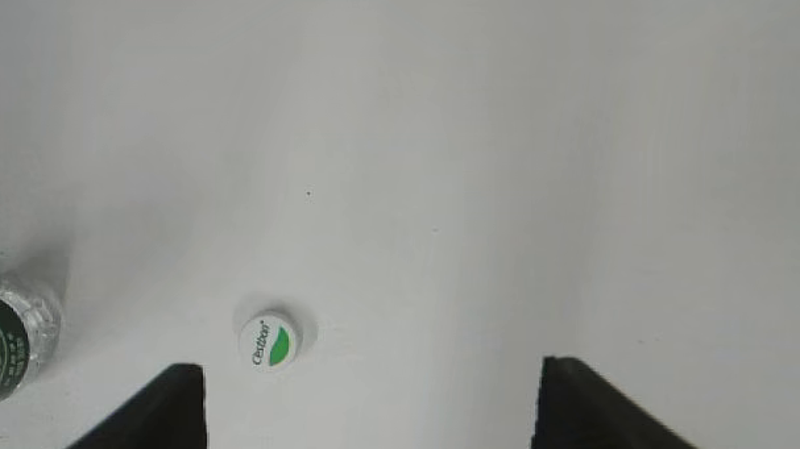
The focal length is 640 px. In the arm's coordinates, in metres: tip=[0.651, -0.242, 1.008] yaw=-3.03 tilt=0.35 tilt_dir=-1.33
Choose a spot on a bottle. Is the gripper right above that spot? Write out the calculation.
Bottle: at (11, 315)
Going straight down, the gripper lands at: (386, 290)
Gap right in the image ≈ -0.185 m
Gap up in the image ≈ -0.009 m
Image right, in the arm's axes = (cos(yaw), sin(yaw)) = (cos(-3.03), sin(-3.03)) = (-0.994, -0.111)
Image up, in the arm's axes = (-sin(yaw), cos(yaw)) = (0.111, -0.994)
Move = gap right × image right + gap up × image up = -0.185 × (-0.994, -0.111) + (-0.009) × (0.111, -0.994) = (0.183, 0.029) m
Target = tip + move = (0.651, -0.242) + (0.183, 0.029) = (0.834, -0.213) m
Length of the move = √(0.183² + 0.029²) = 0.185 m
Lined up (within 0.02 m)? 0.185 ≥ 0.02, so no
